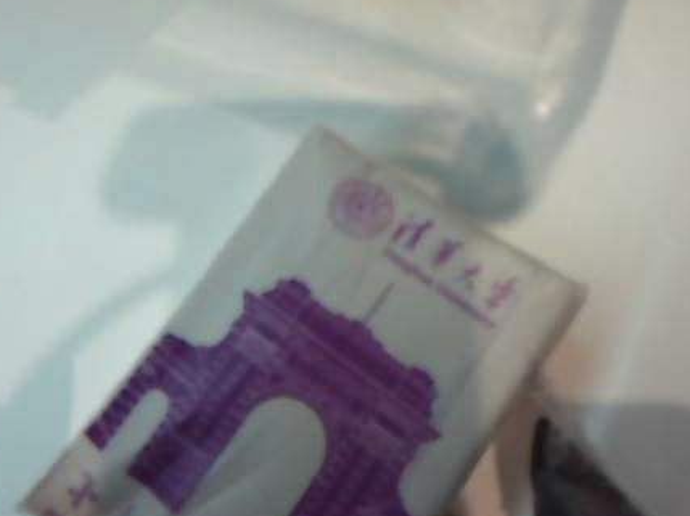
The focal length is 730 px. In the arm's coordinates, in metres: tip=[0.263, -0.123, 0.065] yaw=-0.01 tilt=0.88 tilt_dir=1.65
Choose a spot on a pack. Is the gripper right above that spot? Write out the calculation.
Pack: at (311, 397)
Where the gripper would land: (259, 448)
Gap right in the picture ≈ 0.007 m
Gap up in the picture ≈ 0.006 m
Picture right, in the arm's axes = (cos(yaw), sin(yaw)) = (cos(-0.01), sin(-0.01)) = (1.000, -0.010)
Picture up, in the arm's axes = (-sin(yaw), cos(yaw)) = (0.010, 1.000)
Move = gap right × picture right + gap up × picture up = 0.007 × (1.000, -0.010) + 0.006 × (0.010, 1.000) = (0.007, 0.006) m
Target = tip + move = (0.263, -0.123) + (0.007, 0.006) = (0.270, -0.117) m
Distance to move = √(0.007² + 0.006²) = 0.009 m
Lined up (within 0.02 m)? 0.009 < 0.02, so yes
